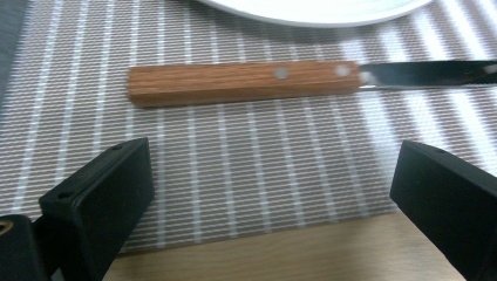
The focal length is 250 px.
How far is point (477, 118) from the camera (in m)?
0.118
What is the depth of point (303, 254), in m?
0.092
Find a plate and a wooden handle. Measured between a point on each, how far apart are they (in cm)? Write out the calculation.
Plate: at (297, 13), depth ~ 11.8 cm
Wooden handle: at (192, 84), depth ~ 10.2 cm
Difference in the image plane ~ 5.8 cm
Depth difference = 11.8 - 10.2 = 1.6 cm
Distance = sqrt(difference in the image plane**2 + depth difference**2) = sqrt(5.8**2 + 1.6**2) = 6.0 cm
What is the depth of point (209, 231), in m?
0.093
